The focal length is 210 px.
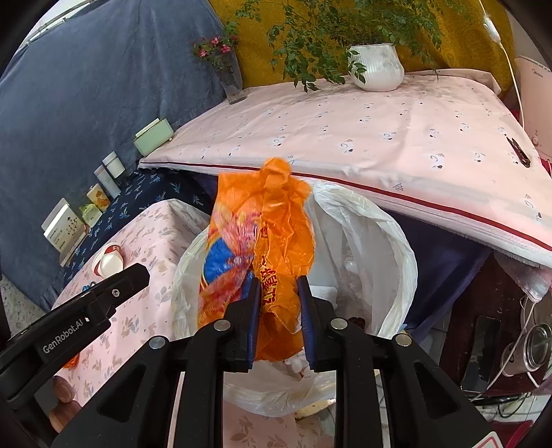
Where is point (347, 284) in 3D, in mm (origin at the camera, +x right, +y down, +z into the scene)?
(120, 90, 346)

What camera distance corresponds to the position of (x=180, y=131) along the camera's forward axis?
87.9 cm

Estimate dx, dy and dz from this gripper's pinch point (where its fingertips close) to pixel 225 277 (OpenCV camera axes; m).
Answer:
(-0.035, -0.007, 0.006)

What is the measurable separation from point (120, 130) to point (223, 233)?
1.10 m

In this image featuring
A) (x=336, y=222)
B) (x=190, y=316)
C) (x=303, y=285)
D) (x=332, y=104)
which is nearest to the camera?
(x=303, y=285)

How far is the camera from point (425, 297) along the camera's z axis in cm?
44.7

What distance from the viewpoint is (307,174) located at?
269 mm

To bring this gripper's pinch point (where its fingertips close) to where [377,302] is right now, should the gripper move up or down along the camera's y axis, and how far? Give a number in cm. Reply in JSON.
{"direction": "down", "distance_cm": 4.8}

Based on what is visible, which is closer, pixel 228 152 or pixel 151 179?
pixel 228 152

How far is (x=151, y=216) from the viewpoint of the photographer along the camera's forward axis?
1.407ft

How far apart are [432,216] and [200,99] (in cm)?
124.6

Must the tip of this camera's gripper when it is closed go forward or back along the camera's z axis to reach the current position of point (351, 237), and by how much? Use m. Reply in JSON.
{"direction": "forward", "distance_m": 0.121}

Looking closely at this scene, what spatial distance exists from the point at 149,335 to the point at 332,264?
28.8 centimetres

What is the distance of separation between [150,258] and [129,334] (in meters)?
0.13

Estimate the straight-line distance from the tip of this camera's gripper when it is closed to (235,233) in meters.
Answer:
0.05

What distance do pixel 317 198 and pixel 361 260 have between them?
94 millimetres

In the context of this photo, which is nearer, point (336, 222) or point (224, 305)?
point (224, 305)

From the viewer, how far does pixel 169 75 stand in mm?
788

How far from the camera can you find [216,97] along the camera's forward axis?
104.1 centimetres

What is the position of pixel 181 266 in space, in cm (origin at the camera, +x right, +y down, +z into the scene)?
(-12.1, 4.4, 24.8)

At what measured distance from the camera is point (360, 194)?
0.744 feet

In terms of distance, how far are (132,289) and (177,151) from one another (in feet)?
1.80

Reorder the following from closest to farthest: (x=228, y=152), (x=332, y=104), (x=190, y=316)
(x=190, y=316), (x=228, y=152), (x=332, y=104)

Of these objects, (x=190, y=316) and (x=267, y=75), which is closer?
(x=190, y=316)

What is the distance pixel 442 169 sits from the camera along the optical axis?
17.8 centimetres

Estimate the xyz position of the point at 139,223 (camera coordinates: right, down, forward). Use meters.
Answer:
(-0.328, -0.021, 0.434)

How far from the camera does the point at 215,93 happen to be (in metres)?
1.02
